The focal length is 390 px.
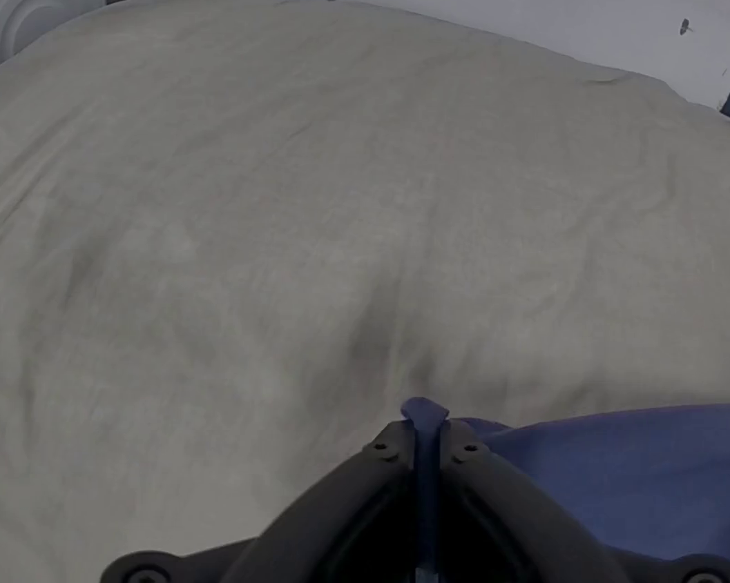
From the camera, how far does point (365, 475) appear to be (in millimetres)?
86

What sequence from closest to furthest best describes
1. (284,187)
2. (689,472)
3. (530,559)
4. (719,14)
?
1. (530,559)
2. (689,472)
3. (284,187)
4. (719,14)

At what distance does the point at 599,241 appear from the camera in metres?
0.304

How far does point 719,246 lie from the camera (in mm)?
317

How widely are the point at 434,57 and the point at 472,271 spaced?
43.6 cm

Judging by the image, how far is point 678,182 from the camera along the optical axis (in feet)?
1.269

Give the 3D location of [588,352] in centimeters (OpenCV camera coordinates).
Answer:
(15.3, 4.6, 24.1)

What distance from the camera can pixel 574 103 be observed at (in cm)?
48.9

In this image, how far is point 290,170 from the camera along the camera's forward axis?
1.067ft

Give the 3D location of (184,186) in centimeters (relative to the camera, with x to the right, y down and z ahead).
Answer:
(-15.6, -8.5, 30.7)

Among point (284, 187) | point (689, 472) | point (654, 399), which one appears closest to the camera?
point (689, 472)

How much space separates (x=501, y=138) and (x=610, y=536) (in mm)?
386

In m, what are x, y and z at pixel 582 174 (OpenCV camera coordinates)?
(0.234, -0.125, 0.365)

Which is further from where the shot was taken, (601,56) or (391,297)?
(601,56)

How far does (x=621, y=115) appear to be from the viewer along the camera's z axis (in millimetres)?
493

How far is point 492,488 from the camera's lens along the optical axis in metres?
0.075

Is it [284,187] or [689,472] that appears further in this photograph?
[284,187]

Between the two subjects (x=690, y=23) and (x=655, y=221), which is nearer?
(x=655, y=221)

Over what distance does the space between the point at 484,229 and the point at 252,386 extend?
0.682 ft

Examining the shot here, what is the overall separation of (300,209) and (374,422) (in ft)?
0.560

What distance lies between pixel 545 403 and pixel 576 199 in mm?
220

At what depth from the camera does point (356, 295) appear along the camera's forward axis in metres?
0.257

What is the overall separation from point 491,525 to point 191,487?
17.4 centimetres
